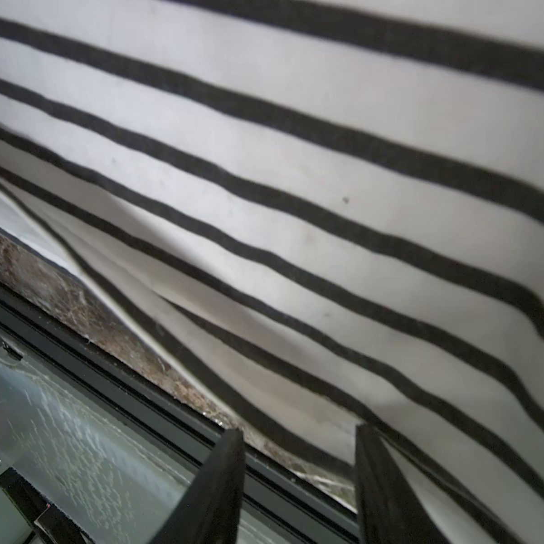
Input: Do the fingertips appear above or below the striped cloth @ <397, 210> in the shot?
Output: The fingertips appear below the striped cloth @ <397, 210> in the shot.
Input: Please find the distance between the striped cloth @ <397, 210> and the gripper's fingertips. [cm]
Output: The separation between the fingertips and the striped cloth @ <397, 210> measures 7.2 cm.
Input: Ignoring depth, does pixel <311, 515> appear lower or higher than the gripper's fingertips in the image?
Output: Pixel <311, 515> is lower in the image.
